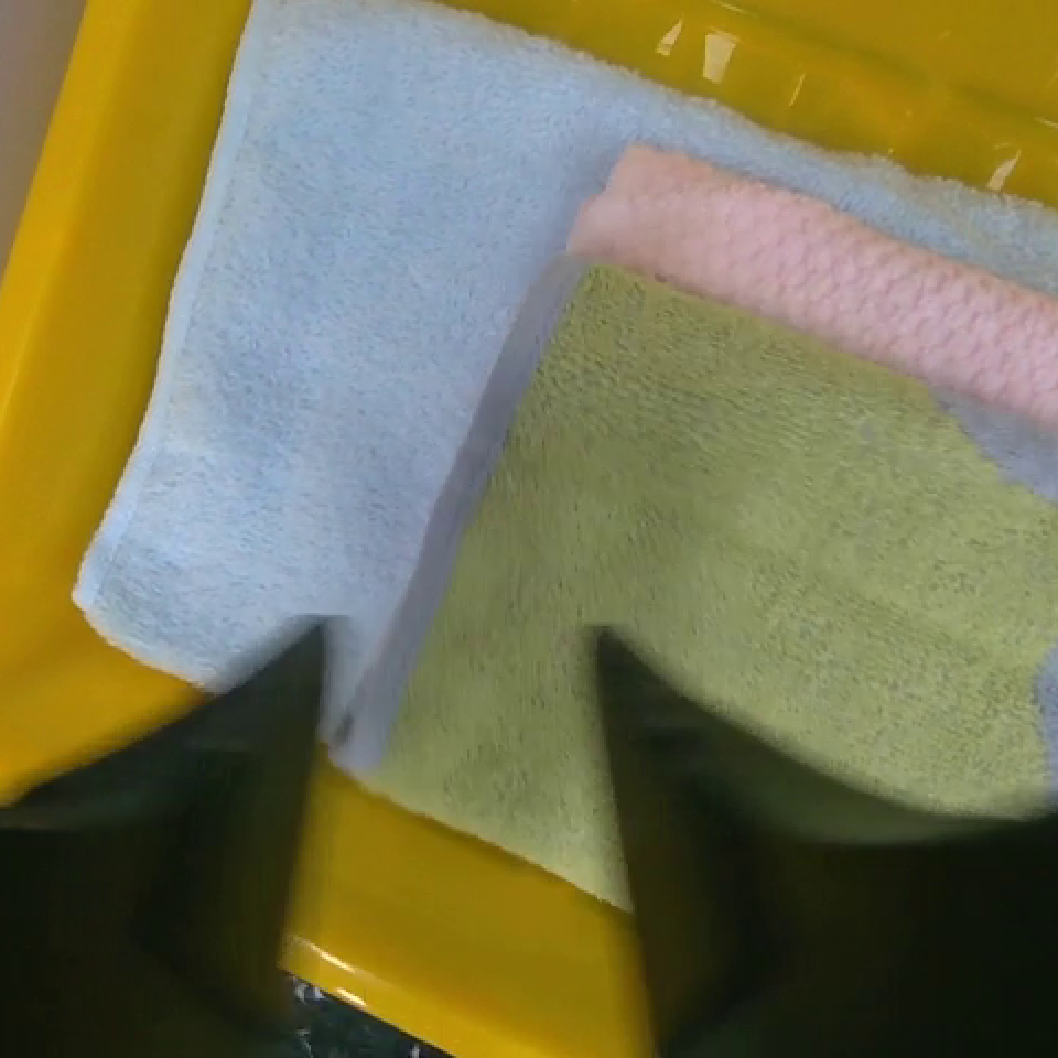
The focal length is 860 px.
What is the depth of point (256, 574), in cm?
21.1
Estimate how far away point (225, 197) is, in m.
0.196
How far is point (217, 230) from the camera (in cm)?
19.9
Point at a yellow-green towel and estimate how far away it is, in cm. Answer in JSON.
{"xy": [757, 598], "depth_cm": 16.8}
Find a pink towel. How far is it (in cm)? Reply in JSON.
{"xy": [889, 298], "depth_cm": 16.6}
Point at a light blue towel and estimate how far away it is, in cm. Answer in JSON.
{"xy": [340, 331], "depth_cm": 20.1}
